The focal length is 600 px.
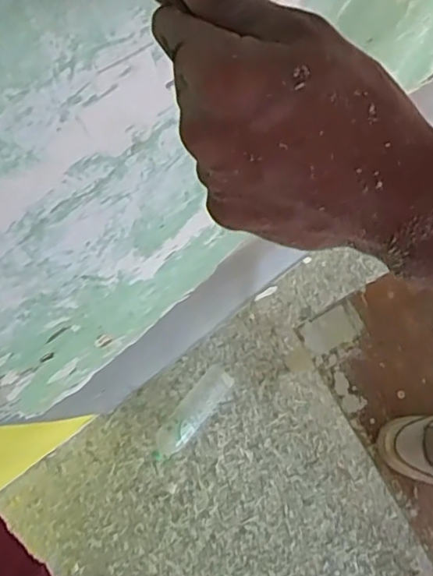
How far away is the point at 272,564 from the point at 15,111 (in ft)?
5.75

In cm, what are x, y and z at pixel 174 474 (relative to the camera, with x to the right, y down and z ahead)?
(-12.6, 56.2, 183.2)

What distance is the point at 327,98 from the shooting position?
0.669 ft

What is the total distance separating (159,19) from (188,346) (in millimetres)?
1573

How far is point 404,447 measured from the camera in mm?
984

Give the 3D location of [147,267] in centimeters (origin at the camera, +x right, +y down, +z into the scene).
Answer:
(-9.3, -2.8, 81.7)

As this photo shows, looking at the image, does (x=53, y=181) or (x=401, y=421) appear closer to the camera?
(x=53, y=181)

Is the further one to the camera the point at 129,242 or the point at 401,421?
the point at 401,421

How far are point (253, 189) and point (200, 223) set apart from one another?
1.907ft

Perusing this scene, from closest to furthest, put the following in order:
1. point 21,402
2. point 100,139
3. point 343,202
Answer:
1. point 343,202
2. point 100,139
3. point 21,402

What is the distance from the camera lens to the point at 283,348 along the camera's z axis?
1.85 metres

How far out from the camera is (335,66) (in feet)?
0.67

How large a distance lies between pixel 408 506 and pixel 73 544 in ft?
3.84

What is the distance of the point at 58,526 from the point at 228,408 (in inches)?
23.99

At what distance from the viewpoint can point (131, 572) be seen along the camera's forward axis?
5.939 ft

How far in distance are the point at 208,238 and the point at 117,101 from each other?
50.4cm

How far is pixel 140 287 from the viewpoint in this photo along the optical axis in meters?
0.87

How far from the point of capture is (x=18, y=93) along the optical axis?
1.089ft

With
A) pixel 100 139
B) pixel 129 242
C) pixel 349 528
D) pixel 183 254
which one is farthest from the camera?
pixel 349 528

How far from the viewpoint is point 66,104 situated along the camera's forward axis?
37.0 cm

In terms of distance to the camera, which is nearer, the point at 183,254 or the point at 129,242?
the point at 129,242

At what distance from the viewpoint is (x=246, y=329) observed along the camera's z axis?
1876mm

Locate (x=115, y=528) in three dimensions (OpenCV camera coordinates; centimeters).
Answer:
(-29.9, 71.7, 182.7)
